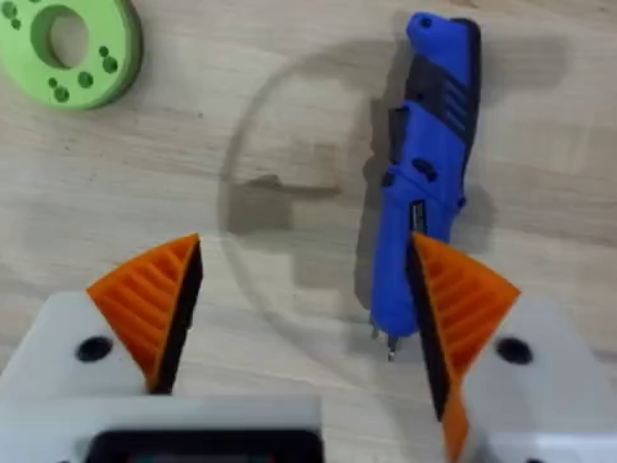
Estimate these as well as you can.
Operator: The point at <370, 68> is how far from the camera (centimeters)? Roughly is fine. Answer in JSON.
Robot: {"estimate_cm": 31}
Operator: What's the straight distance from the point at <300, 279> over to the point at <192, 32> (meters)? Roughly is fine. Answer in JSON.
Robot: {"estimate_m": 0.19}
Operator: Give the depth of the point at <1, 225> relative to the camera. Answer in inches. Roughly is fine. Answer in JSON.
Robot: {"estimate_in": 13}
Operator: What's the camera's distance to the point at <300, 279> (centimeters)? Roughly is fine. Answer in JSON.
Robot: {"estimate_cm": 35}
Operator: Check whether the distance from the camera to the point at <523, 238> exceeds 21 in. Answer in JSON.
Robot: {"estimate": false}
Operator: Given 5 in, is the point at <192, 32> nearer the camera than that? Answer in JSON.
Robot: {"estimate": false}
